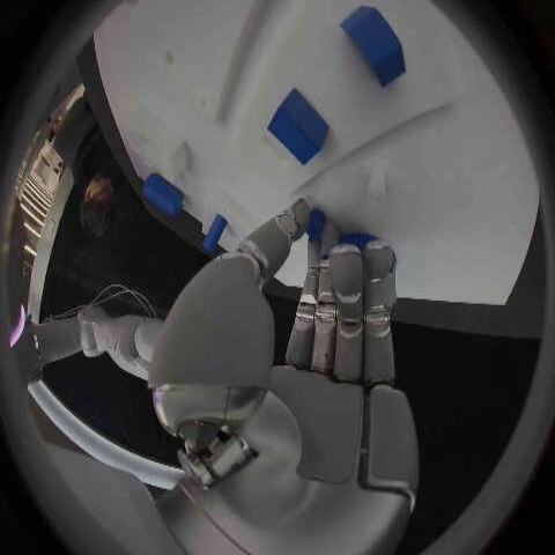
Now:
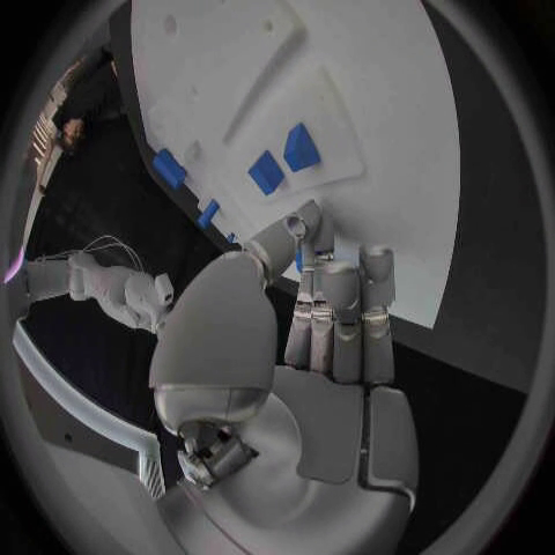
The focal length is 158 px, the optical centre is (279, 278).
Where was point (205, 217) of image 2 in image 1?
[211, 241]
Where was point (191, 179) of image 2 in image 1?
[189, 201]
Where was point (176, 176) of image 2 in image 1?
[171, 201]
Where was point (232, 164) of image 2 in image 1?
[236, 153]
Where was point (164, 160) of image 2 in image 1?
[156, 186]
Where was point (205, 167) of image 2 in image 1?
[201, 175]
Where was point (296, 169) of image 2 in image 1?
[376, 79]
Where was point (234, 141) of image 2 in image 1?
[234, 113]
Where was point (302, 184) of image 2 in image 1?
[356, 139]
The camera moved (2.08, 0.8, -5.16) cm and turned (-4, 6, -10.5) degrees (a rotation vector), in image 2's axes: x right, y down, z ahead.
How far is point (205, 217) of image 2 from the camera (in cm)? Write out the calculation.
Same point in image 1: (211, 241)
Lens distortion: too large to triangulate
Estimated depth ~ 20.9 cm
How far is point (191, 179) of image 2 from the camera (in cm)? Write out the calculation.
Same point in image 1: (189, 201)
Lens distortion: too large to triangulate
Estimated depth ~ 24.0 cm
